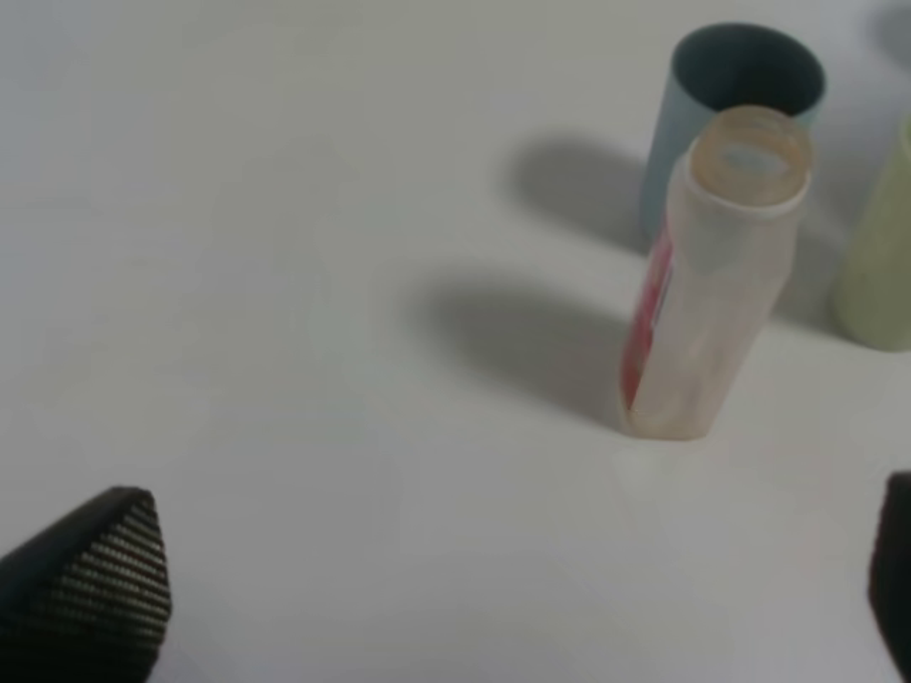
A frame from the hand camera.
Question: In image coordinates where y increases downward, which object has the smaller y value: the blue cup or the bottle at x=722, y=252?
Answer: The blue cup.

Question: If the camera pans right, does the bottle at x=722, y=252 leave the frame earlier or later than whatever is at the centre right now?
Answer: Later.

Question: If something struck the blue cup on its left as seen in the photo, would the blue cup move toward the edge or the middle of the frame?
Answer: The edge.

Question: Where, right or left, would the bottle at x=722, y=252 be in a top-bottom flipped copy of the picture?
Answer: Right.

